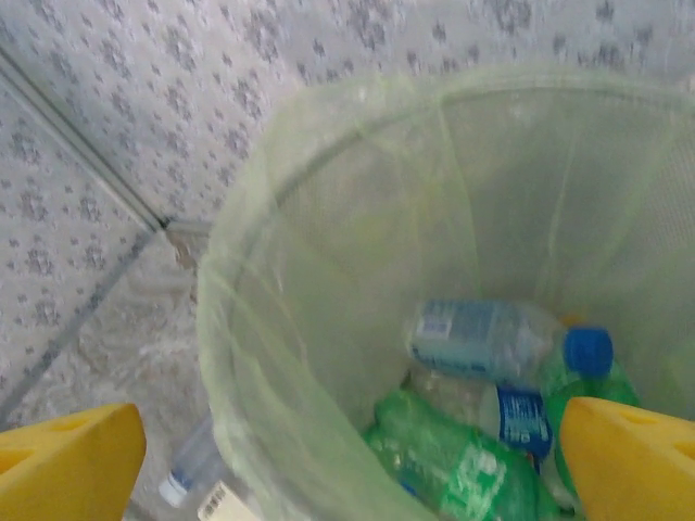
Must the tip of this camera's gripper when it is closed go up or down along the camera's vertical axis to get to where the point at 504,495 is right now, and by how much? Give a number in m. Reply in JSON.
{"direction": "down", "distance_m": 0.119}

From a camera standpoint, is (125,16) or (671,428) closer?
(671,428)

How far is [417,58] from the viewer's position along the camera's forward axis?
363 millimetres

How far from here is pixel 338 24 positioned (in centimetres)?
36.7

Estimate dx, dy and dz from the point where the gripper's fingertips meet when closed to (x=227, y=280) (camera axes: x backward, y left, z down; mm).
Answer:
(-122, 63, -25)

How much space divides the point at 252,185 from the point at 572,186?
0.21 metres

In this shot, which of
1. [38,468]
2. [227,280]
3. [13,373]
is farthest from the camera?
[13,373]

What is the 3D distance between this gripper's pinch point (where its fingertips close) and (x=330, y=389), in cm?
20.0

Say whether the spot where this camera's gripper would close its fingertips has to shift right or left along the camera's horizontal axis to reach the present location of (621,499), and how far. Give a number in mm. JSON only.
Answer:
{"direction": "right", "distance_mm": 48}

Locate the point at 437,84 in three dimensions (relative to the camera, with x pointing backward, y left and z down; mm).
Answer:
(-265, -55, -111)

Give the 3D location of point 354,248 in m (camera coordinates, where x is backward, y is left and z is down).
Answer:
(-0.309, -0.004, -0.009)

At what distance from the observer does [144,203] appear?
31.17 inches

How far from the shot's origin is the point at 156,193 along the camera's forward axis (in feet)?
2.49

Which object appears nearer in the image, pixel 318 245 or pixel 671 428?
pixel 671 428

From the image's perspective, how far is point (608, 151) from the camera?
0.25 metres

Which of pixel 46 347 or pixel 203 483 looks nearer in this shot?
pixel 203 483

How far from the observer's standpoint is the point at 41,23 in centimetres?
51.5

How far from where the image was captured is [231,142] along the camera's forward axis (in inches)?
21.92

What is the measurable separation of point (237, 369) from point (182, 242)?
60.8 cm

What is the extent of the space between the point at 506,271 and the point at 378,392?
15.1 centimetres

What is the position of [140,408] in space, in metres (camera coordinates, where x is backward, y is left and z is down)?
(-0.544, 0.269, 0.191)

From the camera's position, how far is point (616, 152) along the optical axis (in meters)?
0.24

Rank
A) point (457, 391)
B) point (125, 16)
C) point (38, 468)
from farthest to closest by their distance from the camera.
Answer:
point (125, 16) > point (457, 391) > point (38, 468)

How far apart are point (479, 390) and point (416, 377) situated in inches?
2.27

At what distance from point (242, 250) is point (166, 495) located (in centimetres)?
32.8

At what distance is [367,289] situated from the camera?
33.5 cm

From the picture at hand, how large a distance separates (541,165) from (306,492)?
0.801ft
